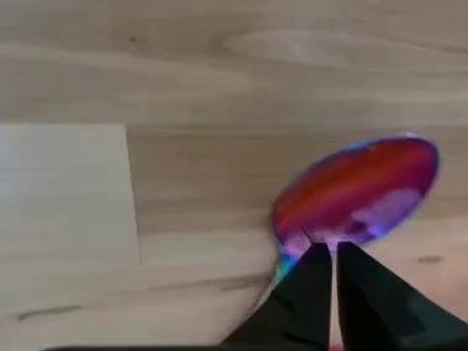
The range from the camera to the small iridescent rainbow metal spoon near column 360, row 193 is 5 inches.
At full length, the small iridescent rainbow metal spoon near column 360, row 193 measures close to 2 inches.
